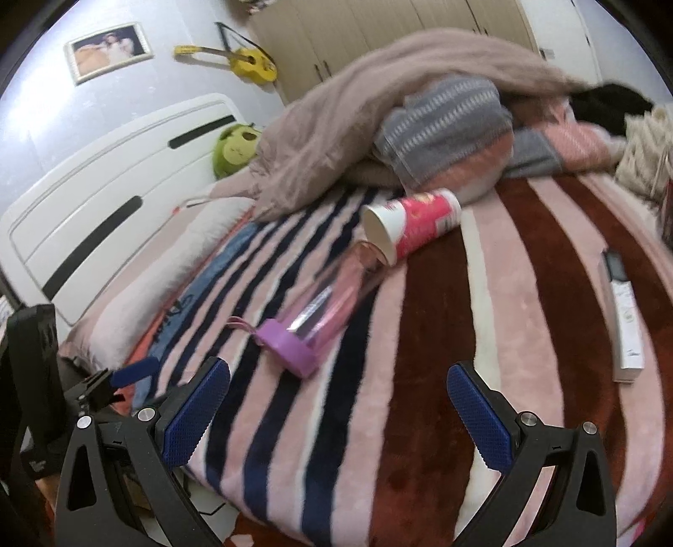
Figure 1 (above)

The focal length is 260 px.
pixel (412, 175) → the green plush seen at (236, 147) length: 1007 millimetres
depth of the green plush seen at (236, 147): 1039 millimetres
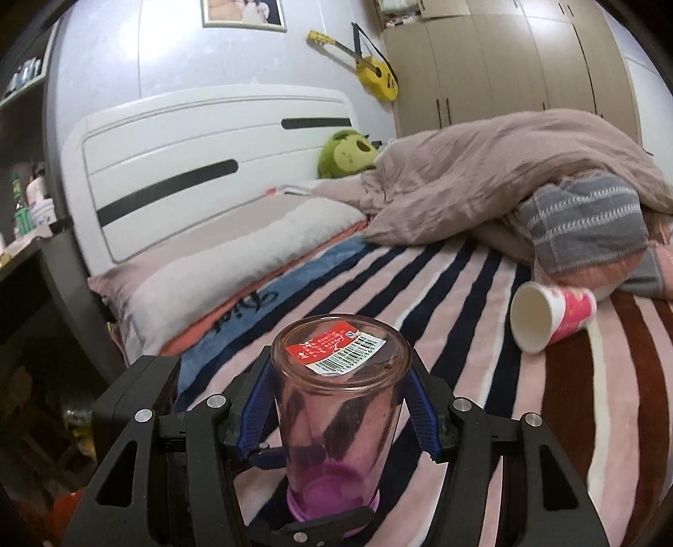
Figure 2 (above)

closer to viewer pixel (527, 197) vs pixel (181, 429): Pixel (181, 429)
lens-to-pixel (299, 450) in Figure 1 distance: 200 millimetres
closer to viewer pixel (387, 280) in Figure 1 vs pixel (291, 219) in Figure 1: Pixel (387, 280) in Figure 1
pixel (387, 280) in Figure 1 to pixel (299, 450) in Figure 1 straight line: 213 millimetres
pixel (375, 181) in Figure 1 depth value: 569 millimetres
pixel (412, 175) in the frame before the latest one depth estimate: 387 millimetres
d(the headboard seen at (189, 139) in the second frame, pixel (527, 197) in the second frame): 961 millimetres
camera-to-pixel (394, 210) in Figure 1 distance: 293 millimetres
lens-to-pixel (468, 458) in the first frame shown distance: 141 millimetres
